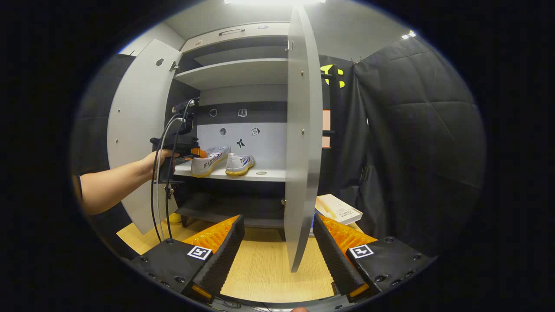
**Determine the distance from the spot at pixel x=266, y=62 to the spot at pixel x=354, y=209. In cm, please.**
82.4 cm

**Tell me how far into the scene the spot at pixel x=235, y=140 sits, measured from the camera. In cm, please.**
65.8 cm

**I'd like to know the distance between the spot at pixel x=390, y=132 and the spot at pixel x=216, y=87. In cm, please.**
108.4 cm

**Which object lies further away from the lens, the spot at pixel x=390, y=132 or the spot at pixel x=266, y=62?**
the spot at pixel x=390, y=132

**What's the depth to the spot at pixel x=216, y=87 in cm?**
57.9 cm

